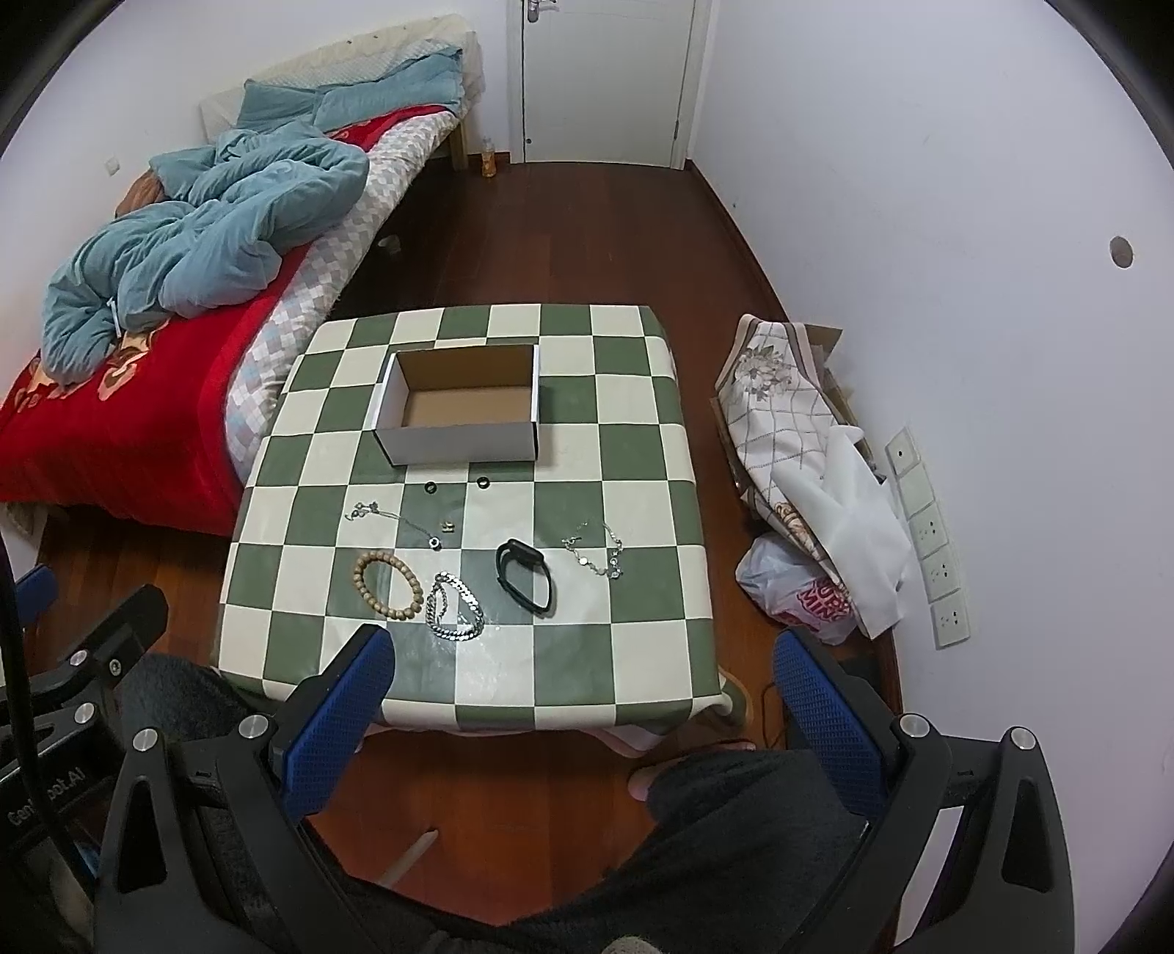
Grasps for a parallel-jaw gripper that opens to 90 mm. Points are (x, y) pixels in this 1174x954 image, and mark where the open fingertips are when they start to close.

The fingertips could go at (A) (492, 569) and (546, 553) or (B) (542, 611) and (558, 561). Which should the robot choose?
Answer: A

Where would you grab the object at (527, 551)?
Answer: [[517, 583], [532, 534]]

